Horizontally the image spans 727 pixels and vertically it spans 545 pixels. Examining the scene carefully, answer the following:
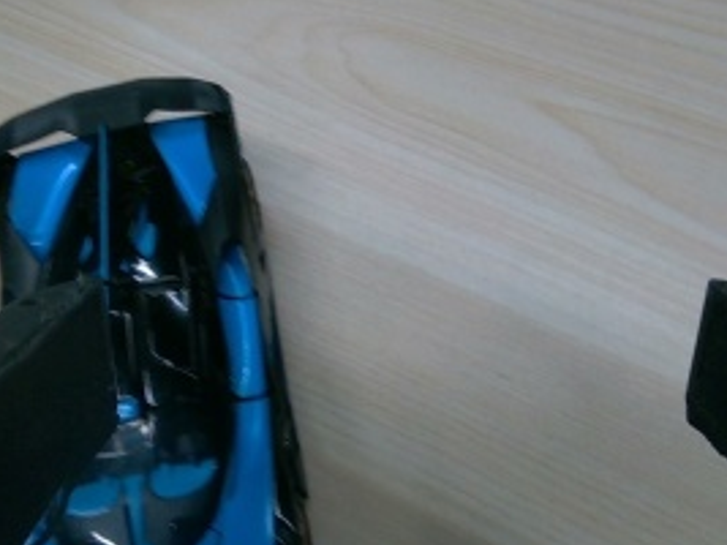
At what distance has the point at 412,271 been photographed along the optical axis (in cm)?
16.7

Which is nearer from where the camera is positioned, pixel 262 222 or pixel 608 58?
pixel 262 222

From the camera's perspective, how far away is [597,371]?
0.504 ft

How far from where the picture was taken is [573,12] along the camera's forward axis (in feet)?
0.675

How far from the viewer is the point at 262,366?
0.131 metres

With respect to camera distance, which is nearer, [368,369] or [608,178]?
[368,369]

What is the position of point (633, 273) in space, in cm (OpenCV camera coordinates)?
(7.4, 0.0, 16.4)

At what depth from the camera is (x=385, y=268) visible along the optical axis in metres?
0.167

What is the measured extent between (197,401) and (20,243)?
0.192ft

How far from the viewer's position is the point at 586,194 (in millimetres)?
175

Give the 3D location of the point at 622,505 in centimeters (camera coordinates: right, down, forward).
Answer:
(6.0, 5.4, 14.0)

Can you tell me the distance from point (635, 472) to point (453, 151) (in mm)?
101

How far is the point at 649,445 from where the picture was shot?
14.6cm

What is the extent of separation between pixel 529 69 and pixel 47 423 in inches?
7.04

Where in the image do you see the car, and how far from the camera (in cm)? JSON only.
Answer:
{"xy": [164, 380], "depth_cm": 12.9}

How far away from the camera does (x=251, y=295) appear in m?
0.136

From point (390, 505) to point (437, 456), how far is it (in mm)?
16

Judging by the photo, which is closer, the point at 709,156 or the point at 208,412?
the point at 208,412
